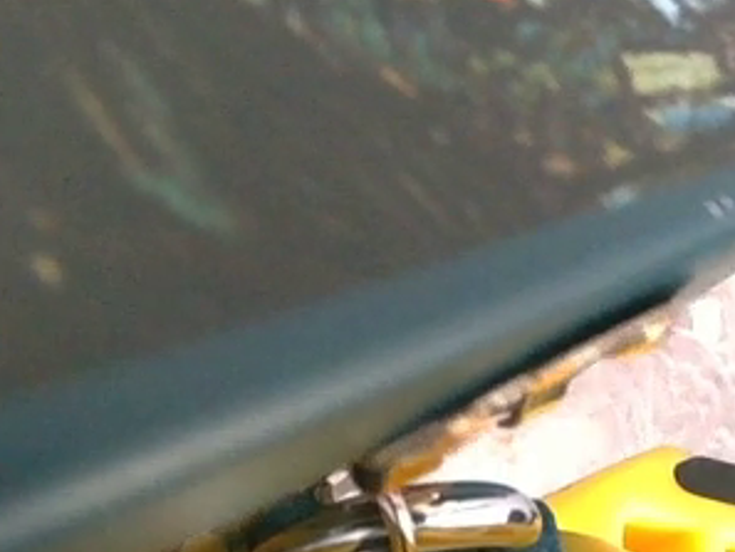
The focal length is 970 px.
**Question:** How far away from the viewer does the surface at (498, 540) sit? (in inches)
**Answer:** 3.1 inches

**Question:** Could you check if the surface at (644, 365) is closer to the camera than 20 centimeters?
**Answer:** No

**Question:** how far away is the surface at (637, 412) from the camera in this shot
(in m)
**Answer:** 0.338 meters

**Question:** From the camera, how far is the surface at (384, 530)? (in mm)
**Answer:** 75 millimeters

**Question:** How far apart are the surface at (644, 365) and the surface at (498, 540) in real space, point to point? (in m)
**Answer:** 0.276 meters

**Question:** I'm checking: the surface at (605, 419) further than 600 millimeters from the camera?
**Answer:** No

